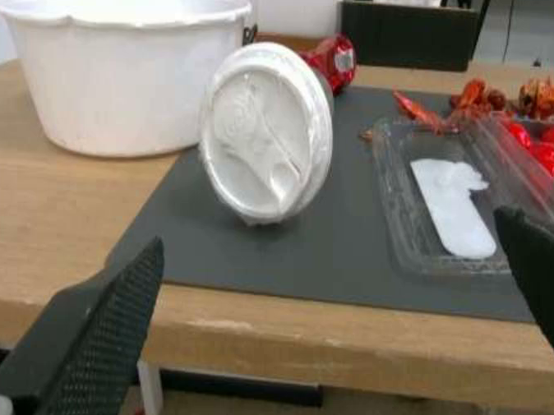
Hey, which is nearer the camera, the spot at (233,181) or the spot at (140,325)?
the spot at (140,325)
Hey, which is nearer the camera, the spot at (534,384) or the spot at (350,174)?
the spot at (534,384)
Hey, which is nearer the camera, the spot at (440,363) or the spot at (270,82)?
the spot at (440,363)
Where along the depth axis is the spot at (130,344), counting from the camera?
9.7 cm
